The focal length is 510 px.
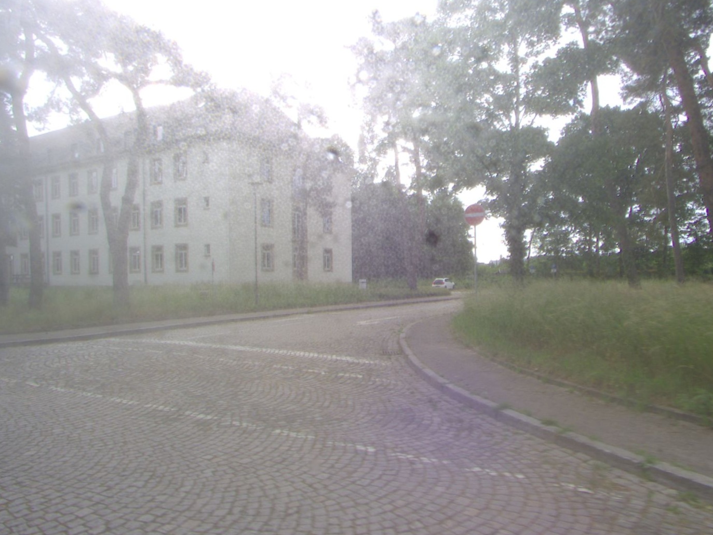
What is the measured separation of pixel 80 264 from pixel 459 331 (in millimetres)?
46818

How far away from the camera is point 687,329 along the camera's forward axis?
6.11 meters

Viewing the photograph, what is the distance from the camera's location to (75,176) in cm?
5078

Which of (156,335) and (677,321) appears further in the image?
(156,335)

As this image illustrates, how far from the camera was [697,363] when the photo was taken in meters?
5.41

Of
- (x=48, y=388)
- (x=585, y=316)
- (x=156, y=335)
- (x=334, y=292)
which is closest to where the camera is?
(x=585, y=316)

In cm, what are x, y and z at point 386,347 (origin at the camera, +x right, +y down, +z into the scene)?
(70, 180, 1184)

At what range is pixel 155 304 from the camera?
19507 mm

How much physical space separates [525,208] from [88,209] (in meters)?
43.8

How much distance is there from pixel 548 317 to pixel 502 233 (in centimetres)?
1128

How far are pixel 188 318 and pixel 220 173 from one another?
23004mm

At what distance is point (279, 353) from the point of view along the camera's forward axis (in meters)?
10.6

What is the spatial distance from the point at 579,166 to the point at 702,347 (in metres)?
11.2

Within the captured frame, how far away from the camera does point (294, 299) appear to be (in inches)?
990

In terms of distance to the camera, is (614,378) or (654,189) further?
(654,189)

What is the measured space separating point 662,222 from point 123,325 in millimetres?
41025

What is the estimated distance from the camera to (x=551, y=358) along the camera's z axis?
7.55m

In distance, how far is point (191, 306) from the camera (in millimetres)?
20358

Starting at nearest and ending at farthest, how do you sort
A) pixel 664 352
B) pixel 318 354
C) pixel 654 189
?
pixel 664 352, pixel 318 354, pixel 654 189

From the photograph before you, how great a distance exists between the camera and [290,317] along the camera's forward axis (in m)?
20.4

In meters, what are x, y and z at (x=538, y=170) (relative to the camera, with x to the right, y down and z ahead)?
(6.38, -3.27, 17.53)

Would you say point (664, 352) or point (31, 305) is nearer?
point (664, 352)

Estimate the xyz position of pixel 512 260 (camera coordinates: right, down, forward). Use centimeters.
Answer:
(577, -26, 1854)
